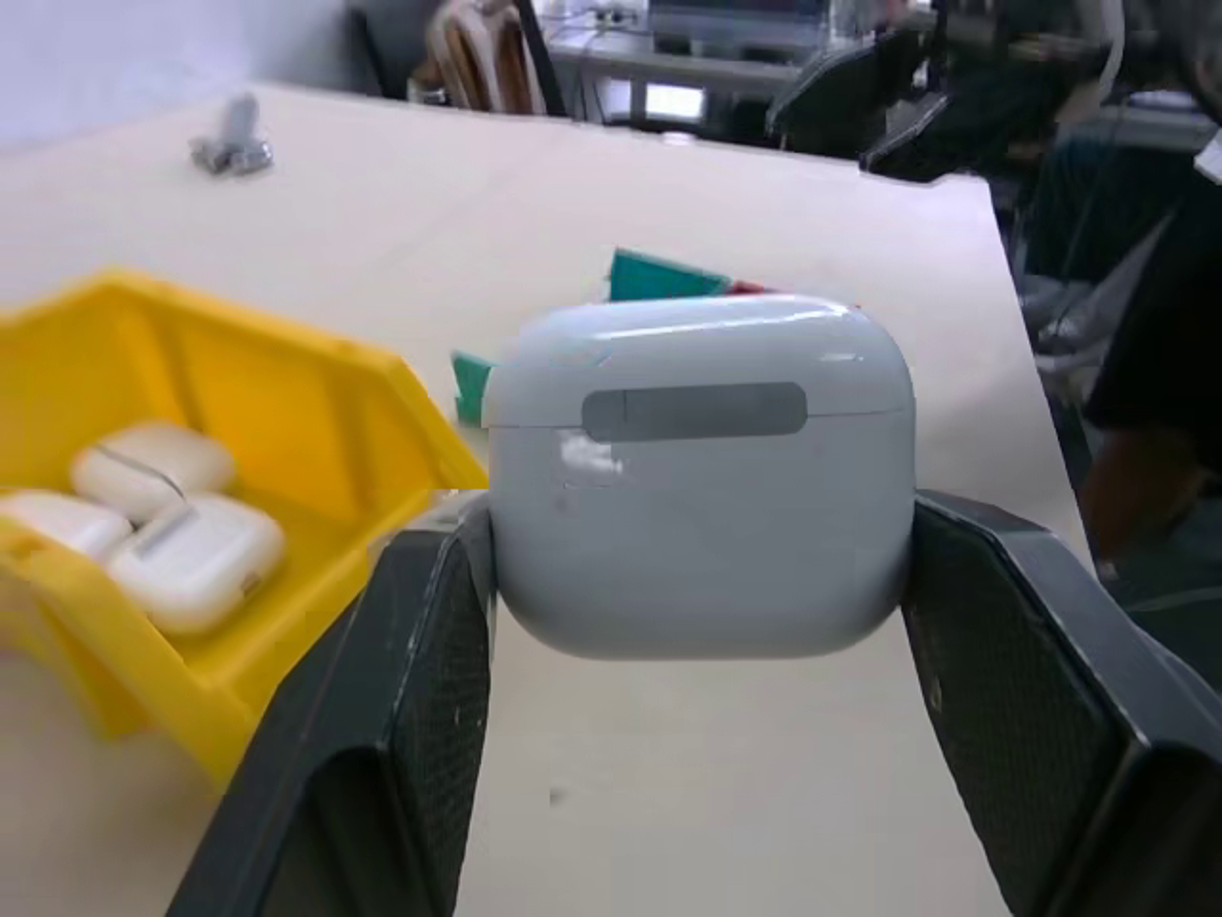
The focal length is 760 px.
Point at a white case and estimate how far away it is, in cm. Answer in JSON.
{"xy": [701, 457], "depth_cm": 8.9}
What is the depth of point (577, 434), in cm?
9.0
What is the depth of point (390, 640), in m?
0.065
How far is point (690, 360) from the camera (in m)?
0.088
